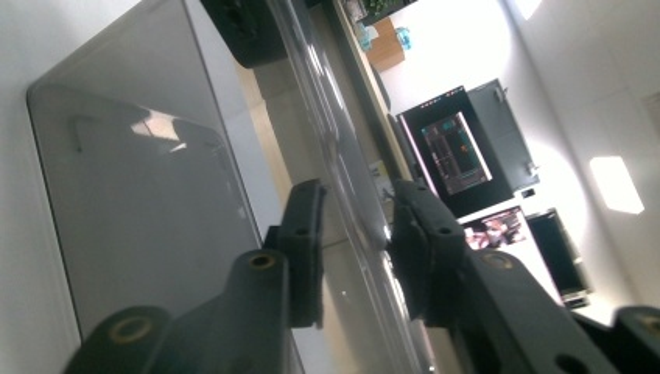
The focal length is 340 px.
- depth at the surface at <200, 217>: 23.9 cm
- farther of the surface at <598, 170> and the surface at <491, 270>: the surface at <598, 170>
- distance the surface at <70, 323> to the surface at <491, 270>: 16.7 cm
- lens-to-surface at <536, 169> distance: 367.7 cm
- the surface at <70, 323> depth estimate: 14.3 cm
- 3D distance between the surface at <184, 299> and the surface at <598, 170>: 416.1 cm
- the surface at <405, 208> or the surface at <184, 299> farther away: the surface at <184, 299>
- the surface at <405, 208> ↔ the surface at <536, 169> distance: 423.8 cm
